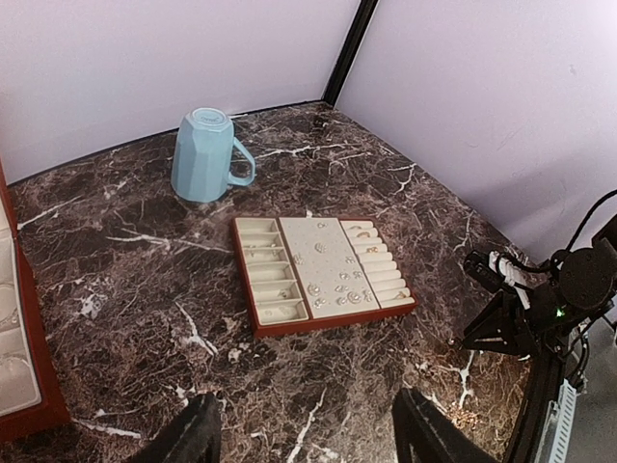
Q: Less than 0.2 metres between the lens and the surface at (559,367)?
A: no
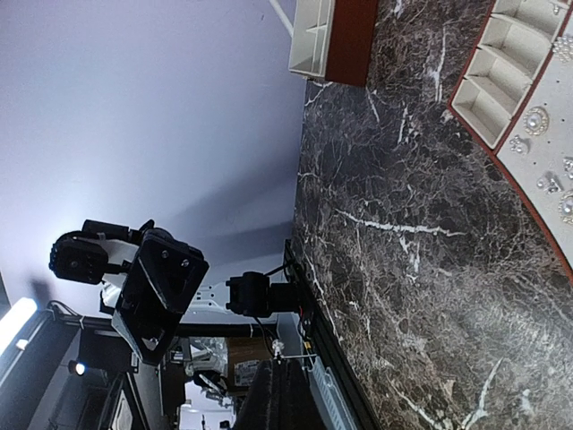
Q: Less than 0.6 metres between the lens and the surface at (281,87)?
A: no
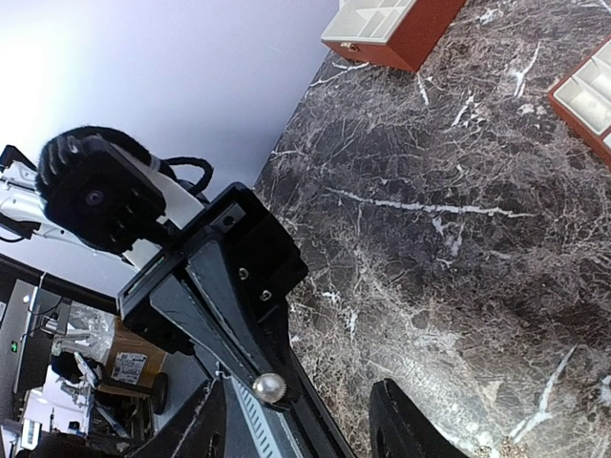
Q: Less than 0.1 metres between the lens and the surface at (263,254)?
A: no
